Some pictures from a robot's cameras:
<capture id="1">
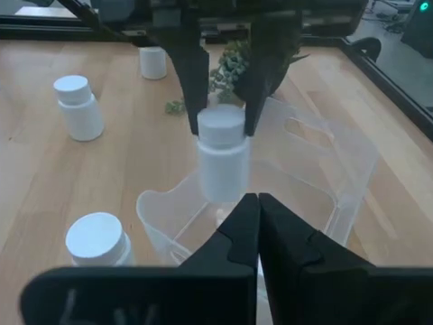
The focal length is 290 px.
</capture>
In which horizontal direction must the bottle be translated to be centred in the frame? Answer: right
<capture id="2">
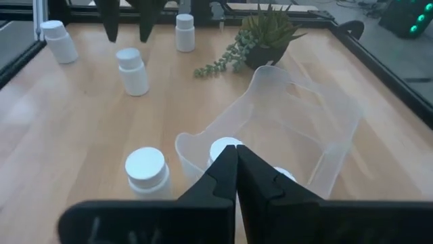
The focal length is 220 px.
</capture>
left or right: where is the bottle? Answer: left
